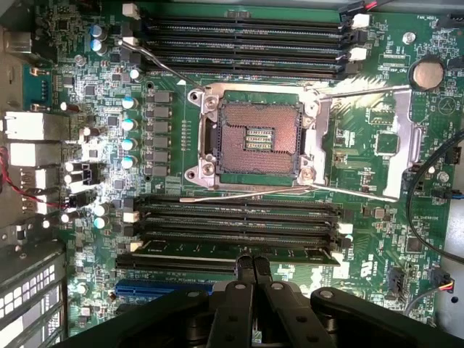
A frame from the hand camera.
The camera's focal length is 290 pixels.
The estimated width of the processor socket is 5.7 cm.
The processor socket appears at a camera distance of 20.3 cm.
